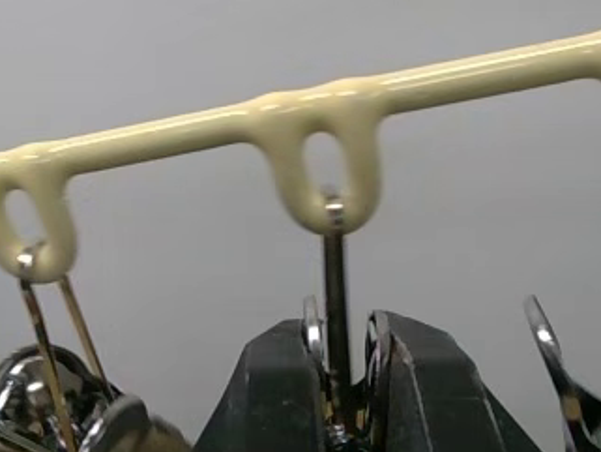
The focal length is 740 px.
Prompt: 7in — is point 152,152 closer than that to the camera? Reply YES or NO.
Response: YES.

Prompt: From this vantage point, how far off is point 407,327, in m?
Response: Approx. 0.093m.

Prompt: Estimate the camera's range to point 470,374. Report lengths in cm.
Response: Approx. 8.2cm.

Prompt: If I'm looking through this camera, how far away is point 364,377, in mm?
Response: Approx. 101mm.

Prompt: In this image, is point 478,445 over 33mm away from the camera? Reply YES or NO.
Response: YES.

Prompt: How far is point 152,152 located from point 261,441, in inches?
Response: Approx. 2.1in.

